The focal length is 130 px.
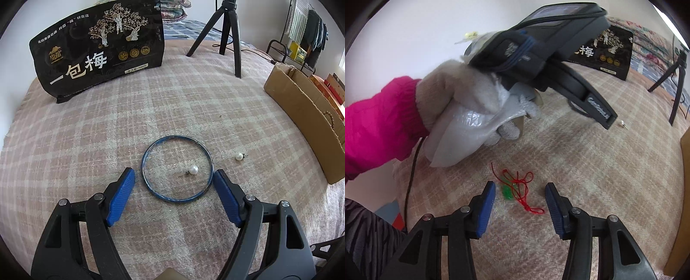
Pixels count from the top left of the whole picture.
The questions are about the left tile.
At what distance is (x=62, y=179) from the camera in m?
0.104

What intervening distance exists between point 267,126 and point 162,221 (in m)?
0.183

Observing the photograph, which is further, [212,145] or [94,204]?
[212,145]

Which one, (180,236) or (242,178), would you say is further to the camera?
(242,178)

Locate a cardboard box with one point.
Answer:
[306, 121]

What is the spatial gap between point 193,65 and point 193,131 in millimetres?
168

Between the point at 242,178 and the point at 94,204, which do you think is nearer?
the point at 94,204

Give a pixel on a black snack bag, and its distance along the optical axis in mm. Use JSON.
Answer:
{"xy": [97, 49], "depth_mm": 155}

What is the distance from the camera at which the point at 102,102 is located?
0.173 metres

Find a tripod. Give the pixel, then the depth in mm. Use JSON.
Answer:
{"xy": [225, 32], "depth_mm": 236}

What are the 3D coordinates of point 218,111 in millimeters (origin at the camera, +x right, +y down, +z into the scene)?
(60, -33, 169)

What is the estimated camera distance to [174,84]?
0.653 ft

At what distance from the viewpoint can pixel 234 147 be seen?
13.8 centimetres

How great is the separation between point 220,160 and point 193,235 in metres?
0.078

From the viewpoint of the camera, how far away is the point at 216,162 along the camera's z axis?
0.417 feet

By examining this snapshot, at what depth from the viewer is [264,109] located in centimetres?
18.0

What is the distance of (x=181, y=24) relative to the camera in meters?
0.719

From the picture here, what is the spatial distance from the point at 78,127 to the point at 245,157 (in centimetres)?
20.9

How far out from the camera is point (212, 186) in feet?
0.373

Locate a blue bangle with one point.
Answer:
[177, 168]

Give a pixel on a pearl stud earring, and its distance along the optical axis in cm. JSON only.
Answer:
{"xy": [193, 170], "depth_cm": 11.8}

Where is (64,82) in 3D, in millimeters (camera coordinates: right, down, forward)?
(-184, -91, 156)
